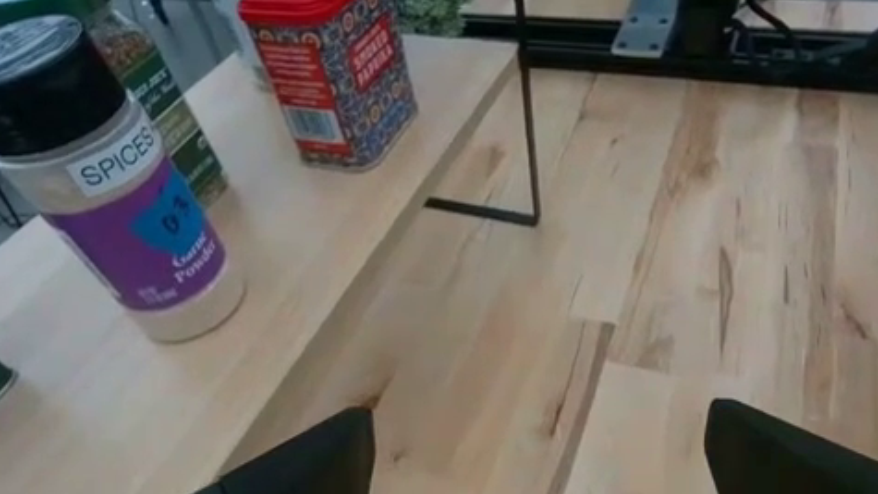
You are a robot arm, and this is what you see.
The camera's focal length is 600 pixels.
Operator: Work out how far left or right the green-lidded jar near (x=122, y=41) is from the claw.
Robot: 6.3 inches to the left.
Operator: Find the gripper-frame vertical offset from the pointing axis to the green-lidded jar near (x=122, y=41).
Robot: 3.3 inches up.
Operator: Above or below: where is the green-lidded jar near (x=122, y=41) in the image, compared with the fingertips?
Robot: Above.
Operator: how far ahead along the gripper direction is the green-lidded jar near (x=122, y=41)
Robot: 6.7 inches.
